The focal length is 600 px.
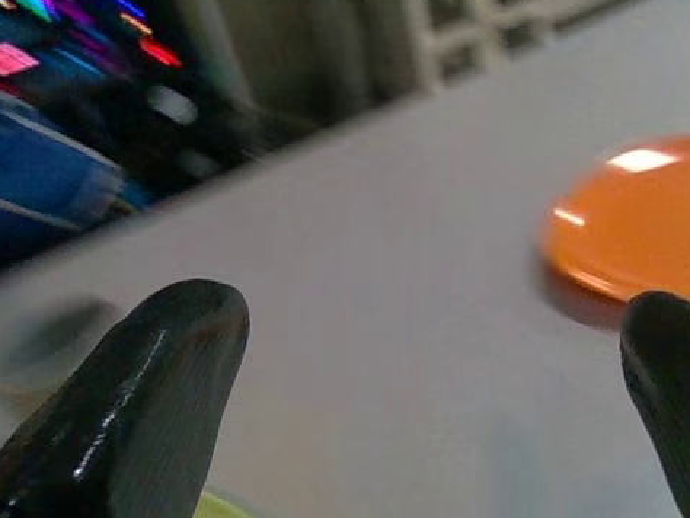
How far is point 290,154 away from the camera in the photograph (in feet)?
2.559

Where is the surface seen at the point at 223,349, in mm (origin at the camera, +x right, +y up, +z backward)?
(-18, -14, -92)

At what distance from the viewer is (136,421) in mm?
65

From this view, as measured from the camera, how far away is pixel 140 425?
0.065 meters

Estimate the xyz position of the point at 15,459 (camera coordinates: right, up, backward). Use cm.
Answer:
(-3.2, -2.0, -6.0)

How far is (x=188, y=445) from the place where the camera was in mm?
79

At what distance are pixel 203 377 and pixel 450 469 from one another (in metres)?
0.217

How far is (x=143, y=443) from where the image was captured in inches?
2.61

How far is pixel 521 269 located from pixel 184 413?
0.339 meters

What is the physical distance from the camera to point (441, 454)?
28.1cm

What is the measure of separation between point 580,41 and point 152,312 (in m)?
0.895

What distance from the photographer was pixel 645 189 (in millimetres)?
423

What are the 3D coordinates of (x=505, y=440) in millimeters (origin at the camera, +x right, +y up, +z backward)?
(77, -86, -276)

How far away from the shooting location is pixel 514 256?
402mm

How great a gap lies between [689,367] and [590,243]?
329 millimetres

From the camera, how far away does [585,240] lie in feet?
1.275

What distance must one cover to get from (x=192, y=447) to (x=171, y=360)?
0.015 m

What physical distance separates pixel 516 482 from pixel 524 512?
1.6 centimetres
